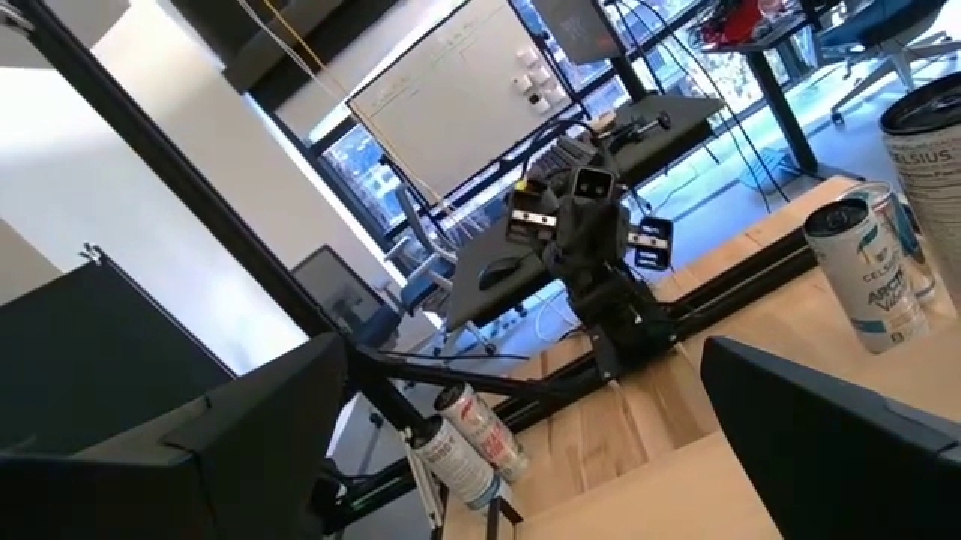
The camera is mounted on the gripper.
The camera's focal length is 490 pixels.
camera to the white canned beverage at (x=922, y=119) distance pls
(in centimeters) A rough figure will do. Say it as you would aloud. twenty-three centimetres
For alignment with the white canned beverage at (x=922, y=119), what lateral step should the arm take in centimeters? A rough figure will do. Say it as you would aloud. twenty centimetres to the right
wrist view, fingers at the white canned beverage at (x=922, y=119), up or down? up
